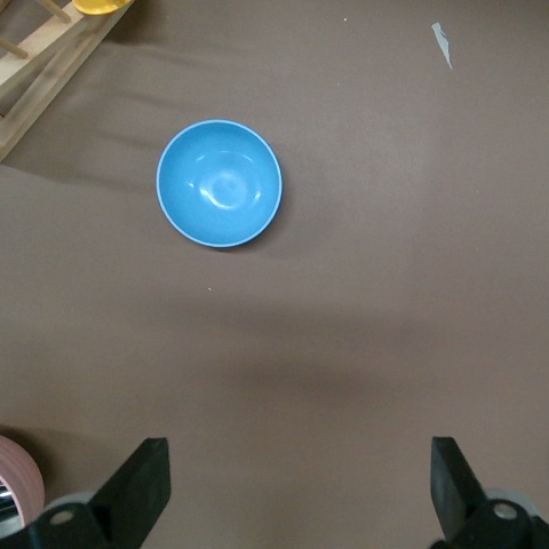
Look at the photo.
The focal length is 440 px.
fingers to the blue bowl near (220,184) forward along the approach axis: 36.1 centimeters
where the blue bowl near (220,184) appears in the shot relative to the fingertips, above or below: above
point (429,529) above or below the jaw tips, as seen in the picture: below
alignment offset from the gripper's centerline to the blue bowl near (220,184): 11.7 centimeters to the left / 14.1 centimeters up
